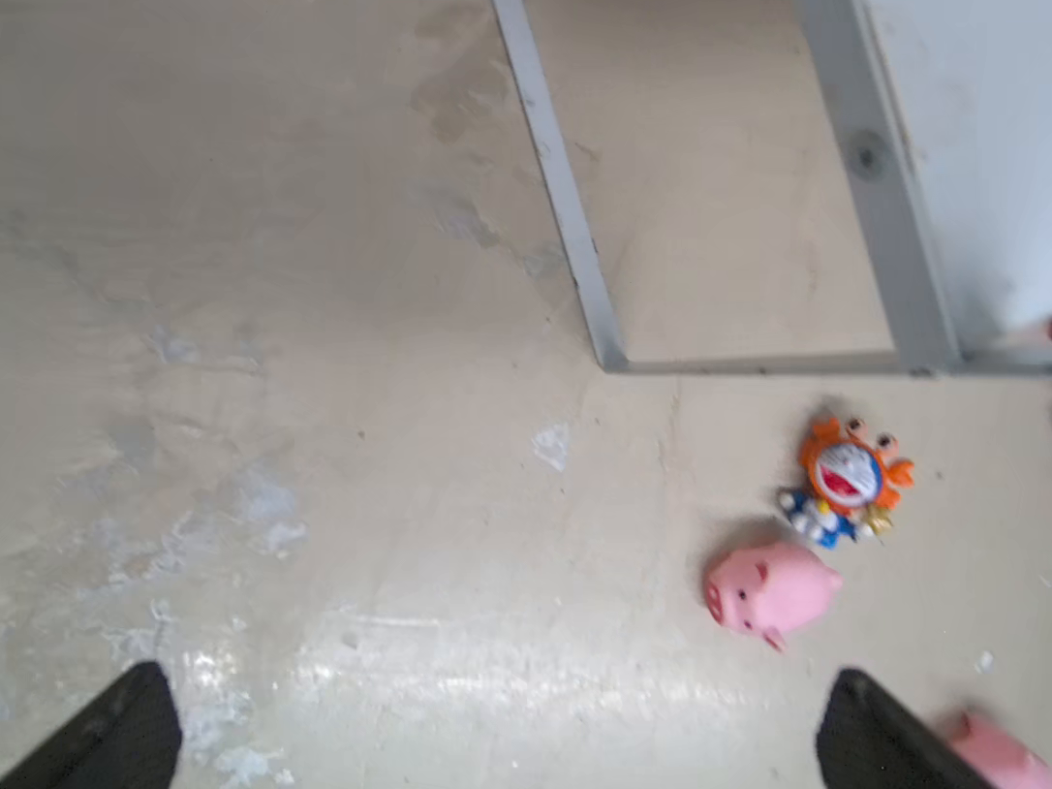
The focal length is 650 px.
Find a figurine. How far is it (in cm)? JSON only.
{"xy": [843, 503], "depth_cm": 26.3}
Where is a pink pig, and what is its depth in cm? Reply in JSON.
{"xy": [771, 587], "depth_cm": 24.9}
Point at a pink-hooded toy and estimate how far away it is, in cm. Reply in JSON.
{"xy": [1010, 761], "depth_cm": 27.5}
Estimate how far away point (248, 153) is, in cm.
24.3
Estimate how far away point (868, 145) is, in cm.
11.1
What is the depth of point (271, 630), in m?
0.237
